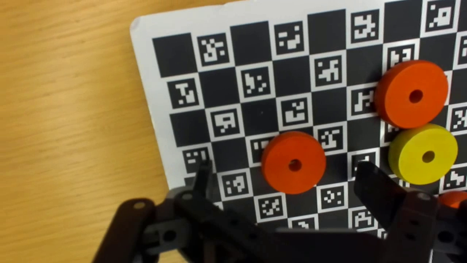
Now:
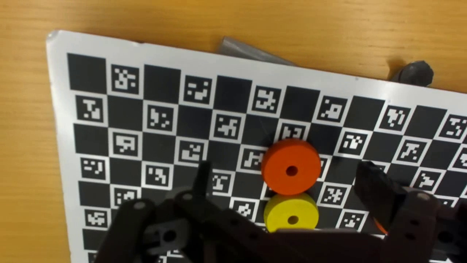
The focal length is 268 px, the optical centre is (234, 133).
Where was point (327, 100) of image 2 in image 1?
[432, 6]
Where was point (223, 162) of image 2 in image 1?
[331, 113]
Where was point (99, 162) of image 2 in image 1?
[202, 151]
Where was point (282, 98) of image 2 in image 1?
[382, 19]
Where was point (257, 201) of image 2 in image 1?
[377, 149]
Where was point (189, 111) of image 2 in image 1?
[284, 65]
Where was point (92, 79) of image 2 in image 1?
[180, 59]
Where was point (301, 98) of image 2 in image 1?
[402, 12]
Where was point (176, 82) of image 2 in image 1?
[266, 36]
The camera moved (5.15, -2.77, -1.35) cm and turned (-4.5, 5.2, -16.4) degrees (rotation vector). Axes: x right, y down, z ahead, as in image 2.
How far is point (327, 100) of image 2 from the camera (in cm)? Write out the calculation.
In image 1: (432, 6)
Lens distortion: small
With the camera's turn undone = (432, 6) rotated by (4.5, -5.2, 16.4) degrees = (431, 46)
Disparity in x = 431 - 327 = 104 px
Pixels from centre = 431 - 234 = 197 px
Depth = (focal length × move right - pixels from centre × move ahead) / disparity = (268 × 5.15 - 197 × (-1.35)) / 104 = (1380.2 - (-265.95)) / 104 = 1646.15 / 104 = 15.8 cm
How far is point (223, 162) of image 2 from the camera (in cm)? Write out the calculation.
In image 1: (331, 113)
Lens distortion: small
With the camera's turn undone = (331, 113) rotated by (4.5, -5.2, 16.4) degrees = (310, 117)
Disparity in x = 310 - 223 = 87 px
Pixels from centre = 310 - 234 = 76 px
Depth = (focal length × move right - pixels from centre × move ahead) / disparity = (268 × 5.15 - 76 × (-1.35)) / 87 = (1380.2 - (-102.6)) / 87 = 1482.8 / 87 = 17.0 cm
